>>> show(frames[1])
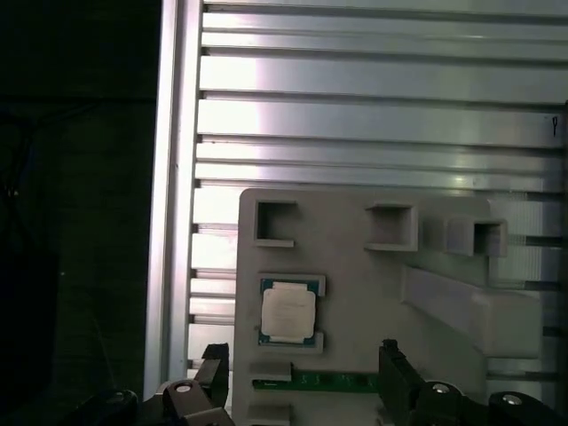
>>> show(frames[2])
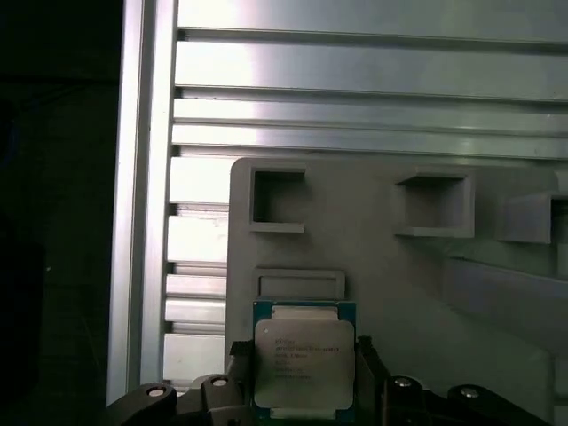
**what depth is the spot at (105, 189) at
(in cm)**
Around 106.7 centimeters.

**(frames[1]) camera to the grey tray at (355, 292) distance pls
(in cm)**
Around 30.3 centimeters.

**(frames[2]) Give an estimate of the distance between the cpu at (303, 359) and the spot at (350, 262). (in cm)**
Around 9.5 centimeters.

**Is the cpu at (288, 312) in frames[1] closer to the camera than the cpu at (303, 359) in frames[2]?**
No.

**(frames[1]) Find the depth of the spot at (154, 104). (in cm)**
Around 114.2 centimeters.

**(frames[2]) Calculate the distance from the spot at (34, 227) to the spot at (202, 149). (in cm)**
Around 109.2 centimeters.

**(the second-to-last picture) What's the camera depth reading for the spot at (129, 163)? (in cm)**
Around 114.3 centimeters.

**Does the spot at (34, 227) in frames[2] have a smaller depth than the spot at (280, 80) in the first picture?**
No.

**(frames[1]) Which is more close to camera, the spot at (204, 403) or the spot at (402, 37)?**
The spot at (204, 403).

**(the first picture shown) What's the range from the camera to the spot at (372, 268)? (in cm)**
Around 30.4 centimeters.

